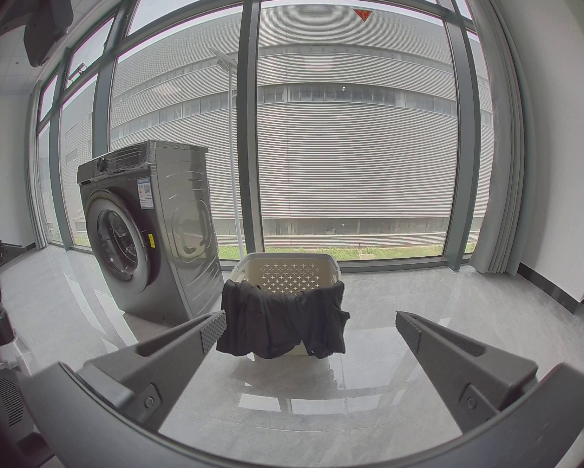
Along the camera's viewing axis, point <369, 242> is 122.1 cm out.
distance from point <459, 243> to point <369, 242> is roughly 68.6 cm
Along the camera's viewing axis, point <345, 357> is 63.1 cm out.
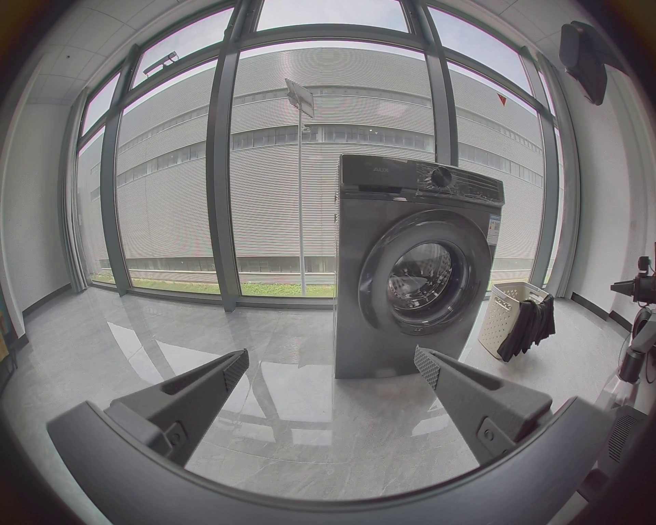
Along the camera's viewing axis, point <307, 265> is 121.4 cm out.
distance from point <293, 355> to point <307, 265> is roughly 59.8 cm
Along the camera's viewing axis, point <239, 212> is 111.1 cm out.
